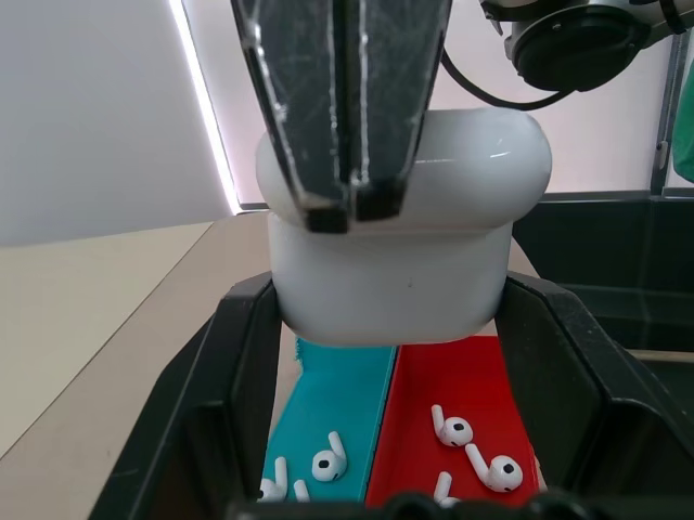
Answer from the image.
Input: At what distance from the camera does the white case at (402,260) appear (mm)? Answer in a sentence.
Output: The white case at (402,260) has a depth from the camera of 84 millimetres.
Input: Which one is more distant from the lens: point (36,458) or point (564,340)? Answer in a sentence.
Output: Of point (36,458) and point (564,340), the one with the larger depth is point (36,458).
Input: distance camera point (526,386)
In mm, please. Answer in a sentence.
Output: The distance from the camera to point (526,386) is 81 millimetres.
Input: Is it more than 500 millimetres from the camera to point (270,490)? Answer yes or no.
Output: no
